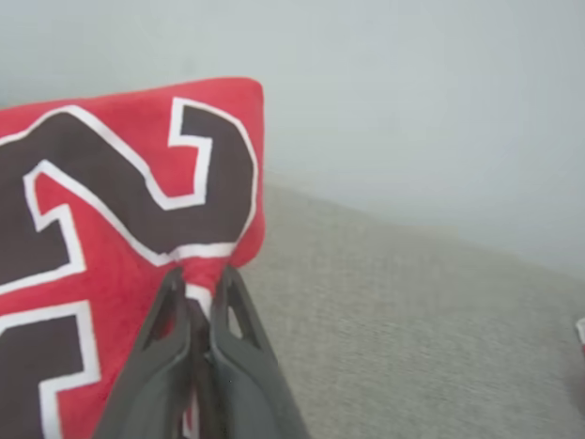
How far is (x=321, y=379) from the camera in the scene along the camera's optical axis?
192mm

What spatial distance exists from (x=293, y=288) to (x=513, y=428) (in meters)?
0.112

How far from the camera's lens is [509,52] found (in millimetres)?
387

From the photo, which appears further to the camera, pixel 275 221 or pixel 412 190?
pixel 412 190

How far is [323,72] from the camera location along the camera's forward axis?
0.409 m

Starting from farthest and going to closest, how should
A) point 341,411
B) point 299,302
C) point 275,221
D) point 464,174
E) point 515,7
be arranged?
point 464,174, point 515,7, point 275,221, point 299,302, point 341,411

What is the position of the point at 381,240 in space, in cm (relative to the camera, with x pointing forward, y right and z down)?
(29.5, 5.3, 1.3)

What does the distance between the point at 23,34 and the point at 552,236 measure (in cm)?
52.8

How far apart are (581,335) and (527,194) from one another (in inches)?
8.11

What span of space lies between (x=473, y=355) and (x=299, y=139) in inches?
10.52

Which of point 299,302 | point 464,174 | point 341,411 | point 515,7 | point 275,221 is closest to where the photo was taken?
point 341,411

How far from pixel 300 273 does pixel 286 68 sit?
0.228m

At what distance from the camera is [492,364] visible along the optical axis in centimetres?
23.1

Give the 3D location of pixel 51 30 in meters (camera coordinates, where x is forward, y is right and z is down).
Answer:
(0.409, -0.219, -0.173)

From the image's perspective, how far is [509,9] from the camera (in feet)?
1.220

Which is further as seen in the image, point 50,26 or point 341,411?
point 50,26

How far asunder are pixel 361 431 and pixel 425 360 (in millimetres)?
56

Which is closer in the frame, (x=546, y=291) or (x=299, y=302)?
(x=299, y=302)

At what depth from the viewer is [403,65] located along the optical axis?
0.400 metres

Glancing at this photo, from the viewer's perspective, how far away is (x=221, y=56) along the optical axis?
16.14 inches

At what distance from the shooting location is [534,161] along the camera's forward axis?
43.2cm

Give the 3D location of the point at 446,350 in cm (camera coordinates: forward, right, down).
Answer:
(22.9, 7.3, 6.3)

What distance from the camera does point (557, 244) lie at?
47.3cm
